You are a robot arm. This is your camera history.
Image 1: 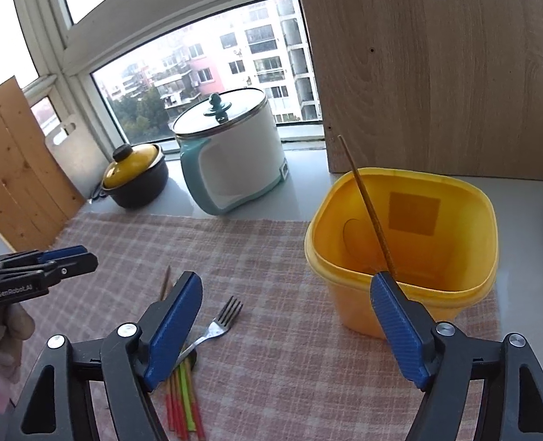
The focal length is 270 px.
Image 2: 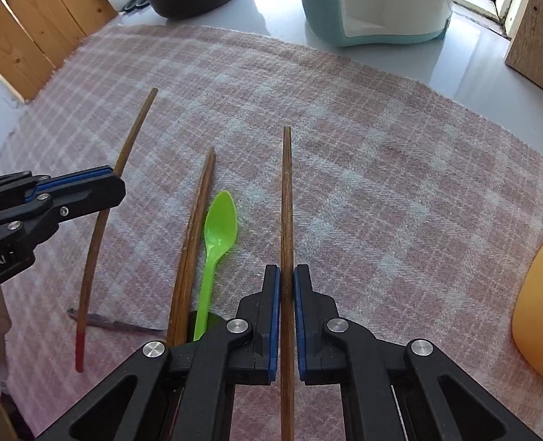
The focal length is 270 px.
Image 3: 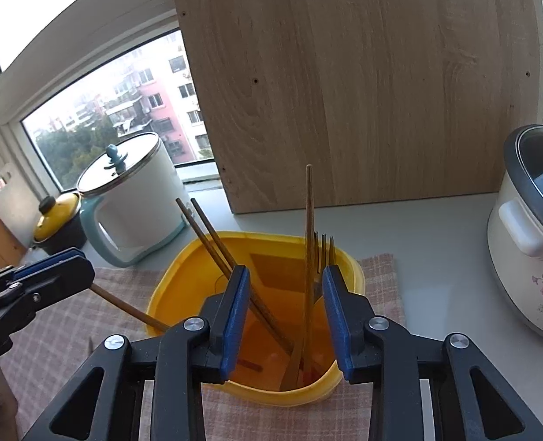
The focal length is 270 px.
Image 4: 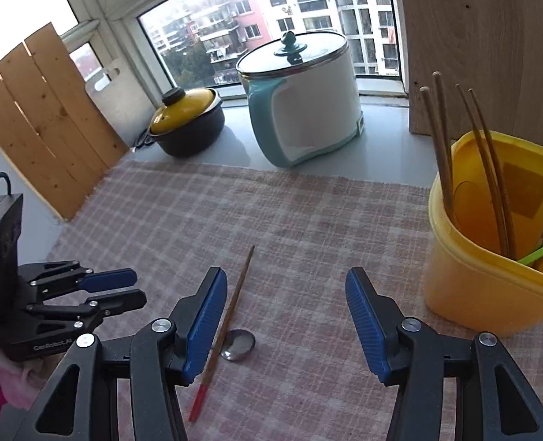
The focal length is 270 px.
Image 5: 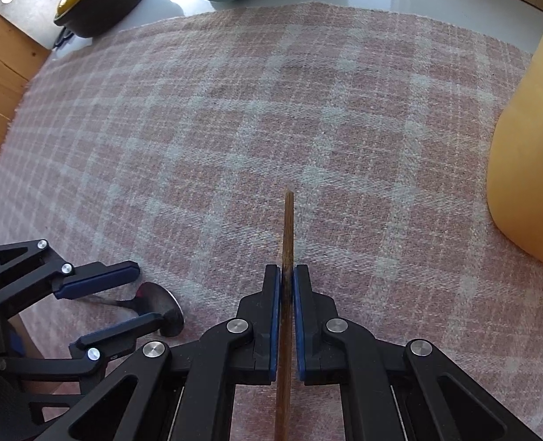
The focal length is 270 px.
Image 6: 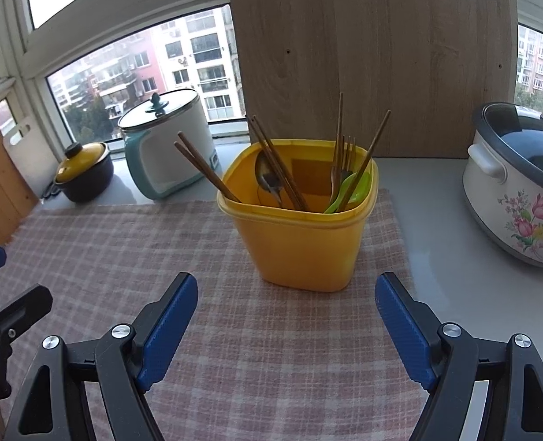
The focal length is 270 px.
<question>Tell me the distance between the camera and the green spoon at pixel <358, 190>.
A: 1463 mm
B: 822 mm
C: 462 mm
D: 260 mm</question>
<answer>D: 260 mm</answer>
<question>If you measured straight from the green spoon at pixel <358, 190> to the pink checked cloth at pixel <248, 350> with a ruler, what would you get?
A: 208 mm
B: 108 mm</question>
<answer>A: 208 mm</answer>
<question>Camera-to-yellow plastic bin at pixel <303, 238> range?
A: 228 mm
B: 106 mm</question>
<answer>A: 228 mm</answer>
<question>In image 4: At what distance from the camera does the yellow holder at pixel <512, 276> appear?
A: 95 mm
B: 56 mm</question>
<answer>A: 95 mm</answer>
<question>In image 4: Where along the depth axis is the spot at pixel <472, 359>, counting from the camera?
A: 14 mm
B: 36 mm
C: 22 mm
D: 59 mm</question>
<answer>D: 59 mm</answer>
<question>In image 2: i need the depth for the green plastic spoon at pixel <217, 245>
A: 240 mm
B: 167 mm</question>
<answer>B: 167 mm</answer>
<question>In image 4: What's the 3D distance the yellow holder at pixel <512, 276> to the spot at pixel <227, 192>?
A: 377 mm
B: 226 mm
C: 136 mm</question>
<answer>A: 377 mm</answer>
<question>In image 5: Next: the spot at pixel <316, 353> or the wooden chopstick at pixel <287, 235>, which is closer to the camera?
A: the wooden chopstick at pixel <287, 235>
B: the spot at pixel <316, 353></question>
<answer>B: the spot at pixel <316, 353></answer>
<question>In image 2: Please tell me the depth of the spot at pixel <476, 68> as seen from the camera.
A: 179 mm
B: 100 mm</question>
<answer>A: 179 mm</answer>
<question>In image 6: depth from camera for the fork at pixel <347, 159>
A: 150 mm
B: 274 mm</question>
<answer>B: 274 mm</answer>
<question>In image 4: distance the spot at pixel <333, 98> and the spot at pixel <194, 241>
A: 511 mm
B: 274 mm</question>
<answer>B: 274 mm</answer>
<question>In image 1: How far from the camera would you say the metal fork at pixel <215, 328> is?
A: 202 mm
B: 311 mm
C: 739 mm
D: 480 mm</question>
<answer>B: 311 mm</answer>
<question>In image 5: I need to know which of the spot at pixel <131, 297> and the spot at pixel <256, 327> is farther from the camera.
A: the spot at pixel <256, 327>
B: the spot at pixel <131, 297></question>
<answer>B: the spot at pixel <131, 297></answer>
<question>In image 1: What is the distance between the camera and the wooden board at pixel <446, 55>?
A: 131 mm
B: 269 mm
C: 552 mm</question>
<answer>B: 269 mm</answer>
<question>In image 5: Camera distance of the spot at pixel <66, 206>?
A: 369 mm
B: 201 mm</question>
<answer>B: 201 mm</answer>
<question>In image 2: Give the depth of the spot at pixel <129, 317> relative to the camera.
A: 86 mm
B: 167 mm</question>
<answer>B: 167 mm</answer>
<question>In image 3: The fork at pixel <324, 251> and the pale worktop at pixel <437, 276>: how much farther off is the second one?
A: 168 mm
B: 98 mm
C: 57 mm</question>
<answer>B: 98 mm</answer>
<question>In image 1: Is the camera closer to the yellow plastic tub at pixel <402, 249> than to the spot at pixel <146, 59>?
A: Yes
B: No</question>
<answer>A: Yes</answer>
